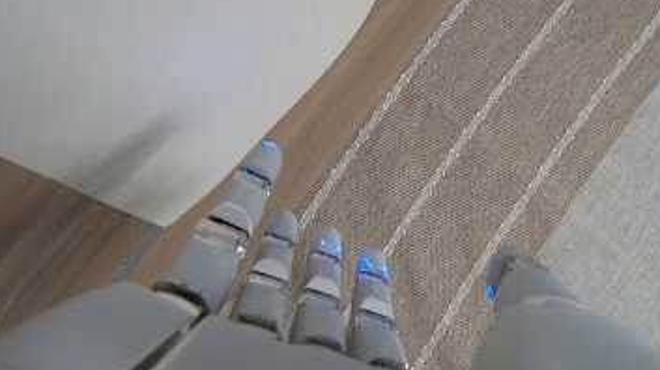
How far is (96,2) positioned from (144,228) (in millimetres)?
134

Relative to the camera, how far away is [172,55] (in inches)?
7.52

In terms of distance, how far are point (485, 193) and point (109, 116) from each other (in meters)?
0.46

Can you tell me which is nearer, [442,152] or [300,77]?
[300,77]

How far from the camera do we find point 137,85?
0.603 feet

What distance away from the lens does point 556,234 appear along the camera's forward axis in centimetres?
52.0

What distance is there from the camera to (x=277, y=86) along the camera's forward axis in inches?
11.41

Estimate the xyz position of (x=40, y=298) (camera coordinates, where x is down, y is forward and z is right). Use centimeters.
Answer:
(5.2, 20.8, -14.0)

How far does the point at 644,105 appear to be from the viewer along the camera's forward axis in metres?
0.55

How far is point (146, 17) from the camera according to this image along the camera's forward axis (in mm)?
169

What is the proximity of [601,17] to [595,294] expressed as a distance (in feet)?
1.14

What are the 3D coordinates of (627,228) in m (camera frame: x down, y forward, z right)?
(0.053, 0.518, 0.389)

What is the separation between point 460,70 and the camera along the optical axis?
1.866 feet

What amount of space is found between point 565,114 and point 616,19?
0.480ft

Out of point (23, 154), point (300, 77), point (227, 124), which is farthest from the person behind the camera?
point (300, 77)

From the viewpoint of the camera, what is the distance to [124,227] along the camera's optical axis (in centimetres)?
23.4

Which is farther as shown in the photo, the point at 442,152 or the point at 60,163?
the point at 442,152

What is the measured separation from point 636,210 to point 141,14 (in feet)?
1.96

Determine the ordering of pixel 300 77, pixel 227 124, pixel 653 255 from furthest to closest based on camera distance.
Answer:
pixel 653 255, pixel 300 77, pixel 227 124

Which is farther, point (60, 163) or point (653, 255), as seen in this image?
point (653, 255)

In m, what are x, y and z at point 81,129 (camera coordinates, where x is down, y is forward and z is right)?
(-0.018, 0.173, -0.095)

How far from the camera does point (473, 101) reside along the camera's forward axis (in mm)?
559

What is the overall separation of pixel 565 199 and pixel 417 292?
226 mm
